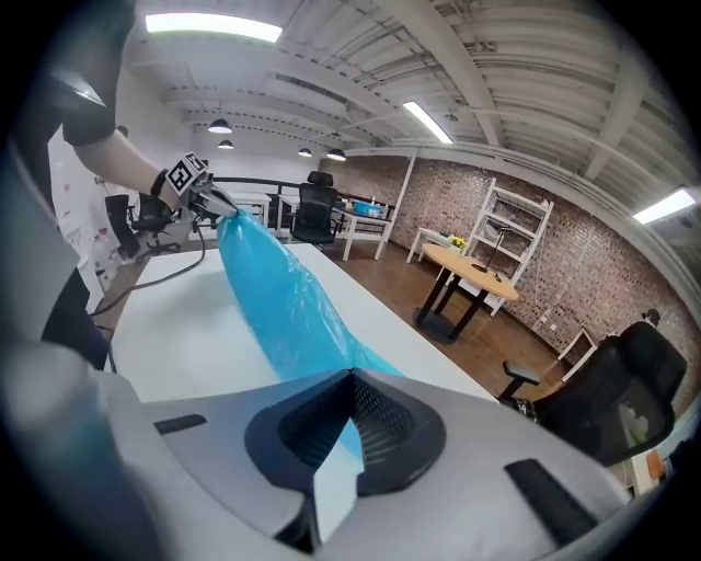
Q: Estimate the distance that separates the spot at pixel [438, 334] and the spot at pixel [474, 373].
A: 0.35 m
B: 0.52 m
A: B
Q: Estimate the distance that separates the spot at pixel [301, 216] and the spot at pixel [367, 155].
A: 4.22 m
B: 7.57 m
A: A
Q: Estimate the distance that separates the spot at pixel [411, 259] and the spot at pixel [405, 170].
A: 2.38 m
B: 9.17 m
C: 4.67 m
A: A
Q: what is the distance from camera to the spot at pixel [367, 155] minus the distance to the spot at pixel [411, 259]
A: 0.93 m
B: 1.32 m
A: A
Q: Along the viewing direction, how far away is the spot at pixel [433, 266]?
A: 3.53 m
B: 2.47 m
C: 1.73 m
D: 1.21 m
A: A
